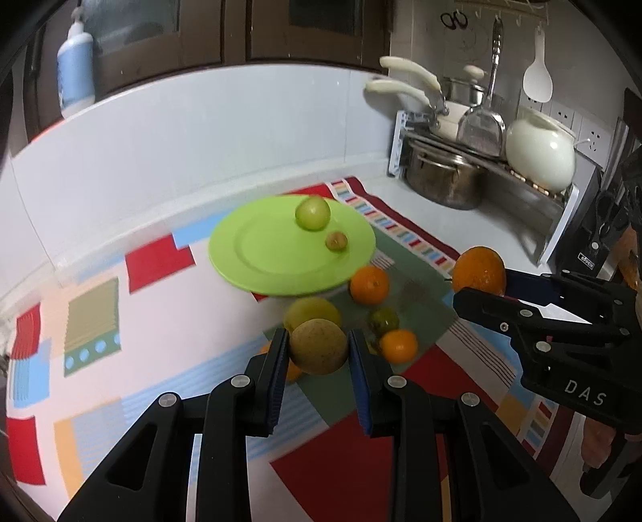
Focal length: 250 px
Q: Report the depth value at the point at 296,400. Report lengths in m. Number only.
A: 0.183
Q: Given 0.08 m, is the point at 304,317 nearer the camera than that?
A: Nope
Q: how far apart the point at 195,253 and the point at 304,317
Report lengths in m. Number only.
A: 0.214
